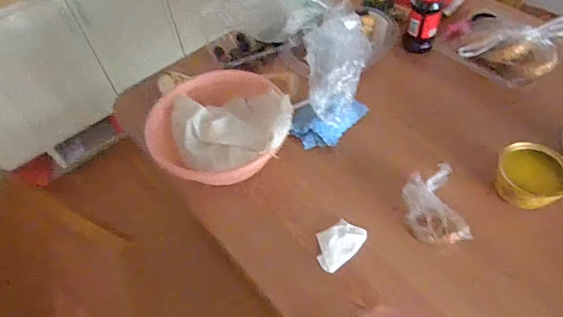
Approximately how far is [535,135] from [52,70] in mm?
1392

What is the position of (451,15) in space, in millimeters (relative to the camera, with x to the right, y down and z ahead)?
(379, -318, 861)

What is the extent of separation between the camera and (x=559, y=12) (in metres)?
1.364

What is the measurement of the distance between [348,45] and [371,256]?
0.328m

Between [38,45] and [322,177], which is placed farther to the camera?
[38,45]

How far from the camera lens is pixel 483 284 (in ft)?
1.827

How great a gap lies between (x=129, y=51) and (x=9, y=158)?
57.4 centimetres

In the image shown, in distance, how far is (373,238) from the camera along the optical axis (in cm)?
58.8

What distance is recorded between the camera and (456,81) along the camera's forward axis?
0.757 m

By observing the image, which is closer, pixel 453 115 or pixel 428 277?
pixel 428 277

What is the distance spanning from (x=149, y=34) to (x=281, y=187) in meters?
1.034

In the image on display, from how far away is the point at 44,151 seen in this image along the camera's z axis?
1466 millimetres

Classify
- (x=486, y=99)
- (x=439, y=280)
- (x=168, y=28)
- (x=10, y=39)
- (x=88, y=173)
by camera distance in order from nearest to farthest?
(x=439, y=280) < (x=486, y=99) < (x=10, y=39) < (x=168, y=28) < (x=88, y=173)

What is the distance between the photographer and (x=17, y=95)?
4.275 ft

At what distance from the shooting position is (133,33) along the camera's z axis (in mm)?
1376

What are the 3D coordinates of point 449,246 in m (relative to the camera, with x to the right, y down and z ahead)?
(0.256, 0.134, 0.589)

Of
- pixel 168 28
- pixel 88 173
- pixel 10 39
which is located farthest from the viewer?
pixel 88 173

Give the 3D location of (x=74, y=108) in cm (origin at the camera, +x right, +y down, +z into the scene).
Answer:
(-77.5, -18.6, 144.9)

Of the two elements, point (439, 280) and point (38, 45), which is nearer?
point (439, 280)

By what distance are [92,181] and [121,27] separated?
0.673m

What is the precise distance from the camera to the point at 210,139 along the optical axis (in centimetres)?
61.7

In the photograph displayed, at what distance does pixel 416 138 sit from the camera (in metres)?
0.673

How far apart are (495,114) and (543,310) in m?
0.351
